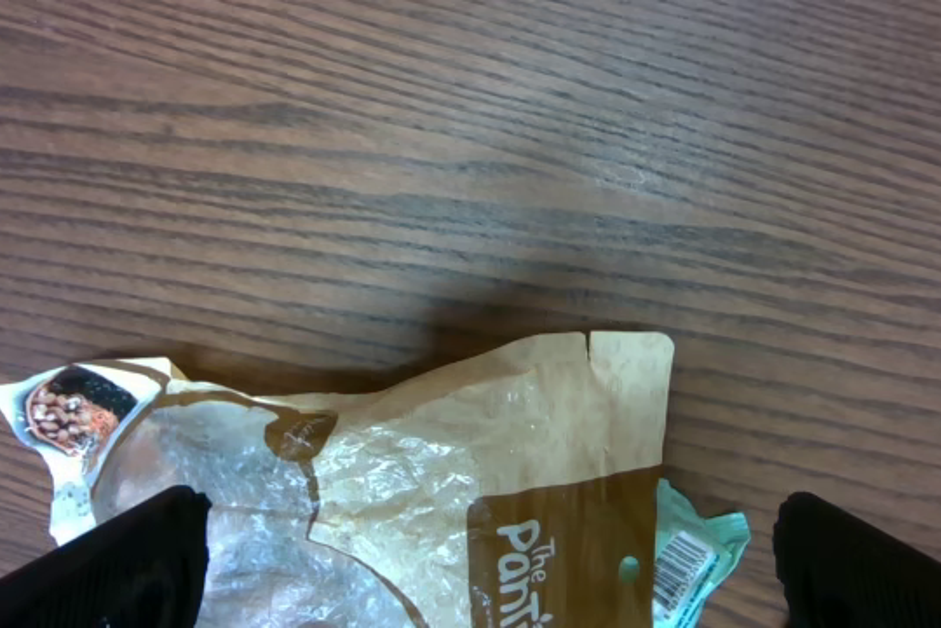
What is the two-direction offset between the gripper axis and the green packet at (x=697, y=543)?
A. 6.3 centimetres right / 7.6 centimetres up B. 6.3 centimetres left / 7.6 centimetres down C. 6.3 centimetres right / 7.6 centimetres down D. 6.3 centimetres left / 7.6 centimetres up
C
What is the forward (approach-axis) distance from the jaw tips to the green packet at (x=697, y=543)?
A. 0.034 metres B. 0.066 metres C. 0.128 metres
B
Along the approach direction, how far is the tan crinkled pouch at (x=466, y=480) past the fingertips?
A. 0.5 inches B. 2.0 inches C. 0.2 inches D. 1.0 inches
B
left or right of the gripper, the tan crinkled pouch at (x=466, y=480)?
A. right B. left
B
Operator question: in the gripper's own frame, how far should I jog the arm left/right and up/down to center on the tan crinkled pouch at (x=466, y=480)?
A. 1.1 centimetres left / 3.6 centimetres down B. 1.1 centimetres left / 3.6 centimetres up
A
